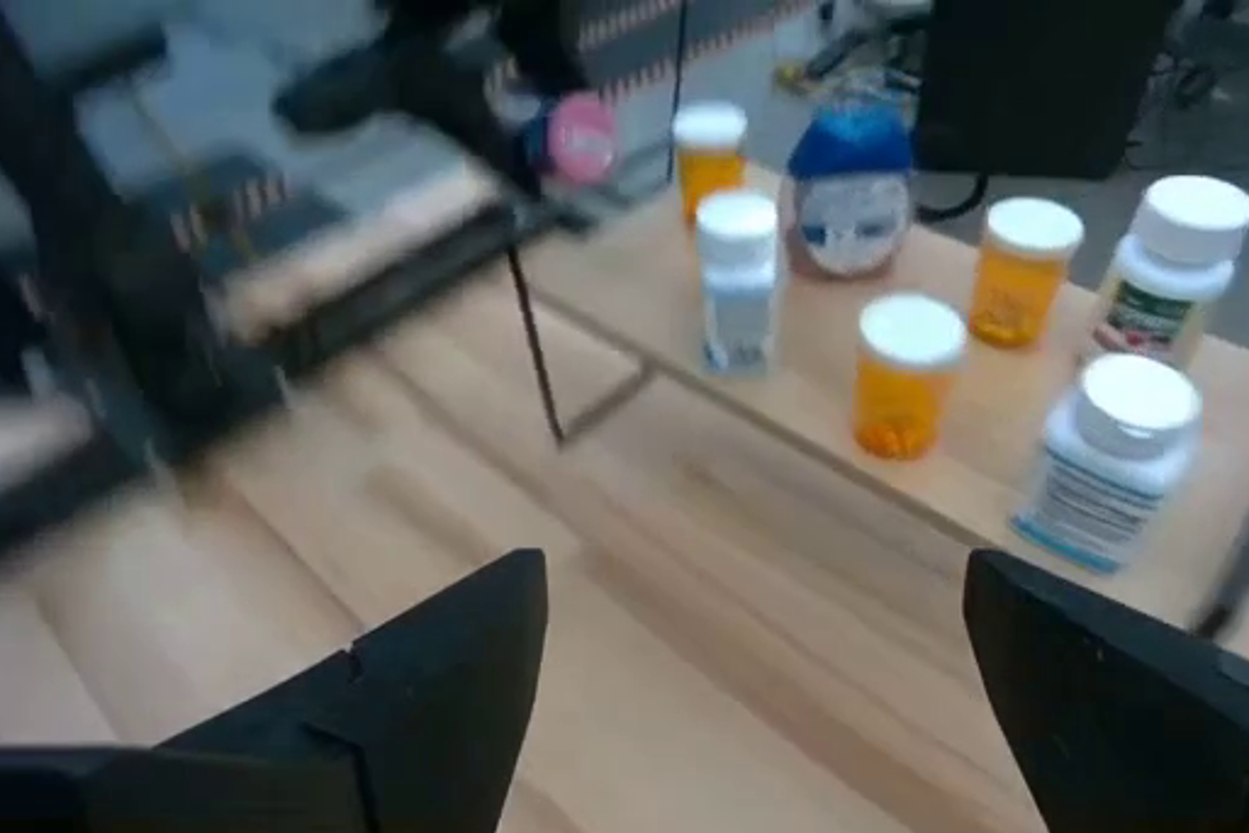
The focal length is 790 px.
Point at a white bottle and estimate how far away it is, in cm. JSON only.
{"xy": [1121, 437], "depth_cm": 27.9}
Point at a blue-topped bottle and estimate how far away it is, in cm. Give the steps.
Position in the image: (850, 161)
Edge pixels: (847, 105), (847, 276)
Span in the image = 276 - 105 = 171 px
Actual span ~ 9.3 cm
Distance from the camera = focal length * actual span / span in the image = 790 * 9.3 / 171 = 43.0 cm
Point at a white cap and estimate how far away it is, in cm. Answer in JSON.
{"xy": [1196, 215], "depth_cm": 34.0}
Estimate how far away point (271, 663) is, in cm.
48.6
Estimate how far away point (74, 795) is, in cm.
3.4
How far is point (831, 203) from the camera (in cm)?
43.3
